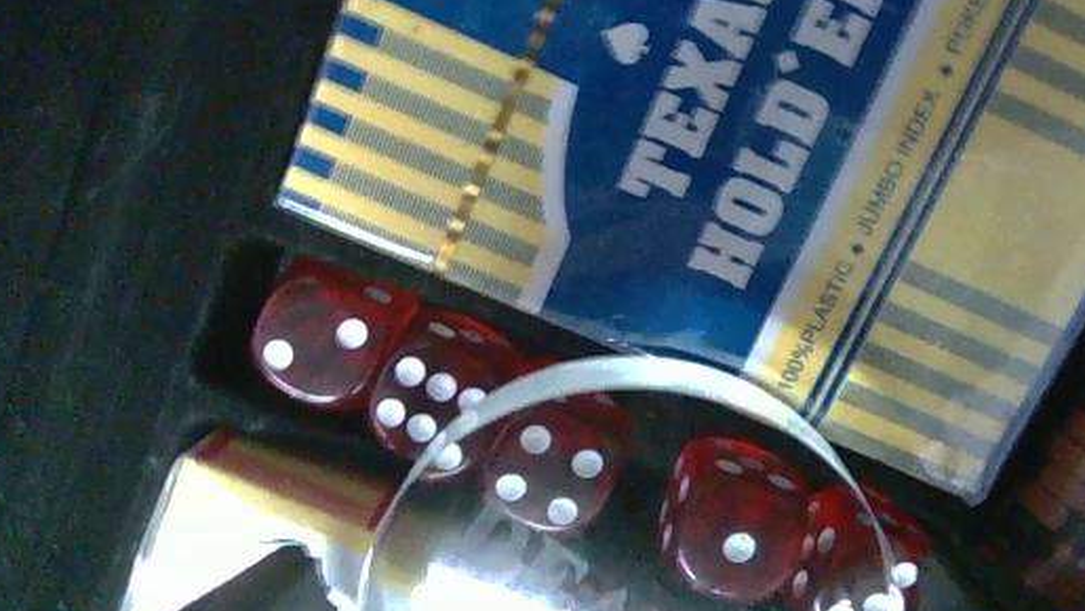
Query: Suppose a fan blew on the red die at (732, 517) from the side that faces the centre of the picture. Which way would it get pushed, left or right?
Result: right
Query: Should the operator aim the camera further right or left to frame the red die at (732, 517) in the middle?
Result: right
